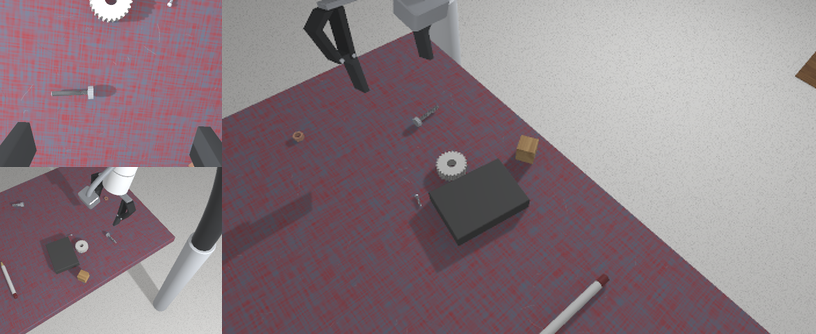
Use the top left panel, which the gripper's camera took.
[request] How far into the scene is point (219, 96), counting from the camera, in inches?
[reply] 9.3 inches
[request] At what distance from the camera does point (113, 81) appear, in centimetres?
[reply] 22.0 centimetres
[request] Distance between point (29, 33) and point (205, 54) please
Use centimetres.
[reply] 19.8 centimetres
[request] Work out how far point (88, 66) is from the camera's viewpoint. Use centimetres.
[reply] 21.3 centimetres
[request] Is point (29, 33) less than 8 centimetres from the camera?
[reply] No
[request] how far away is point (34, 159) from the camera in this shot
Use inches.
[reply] 9.0 inches
